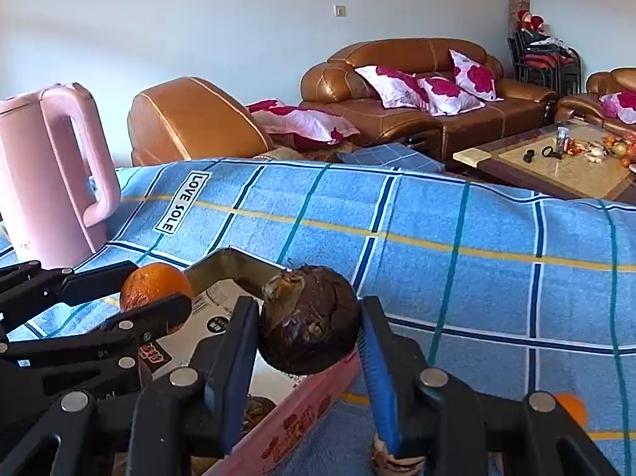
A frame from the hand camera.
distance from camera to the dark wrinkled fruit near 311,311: 10.5 cm
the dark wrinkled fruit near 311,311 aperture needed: 3.0 cm
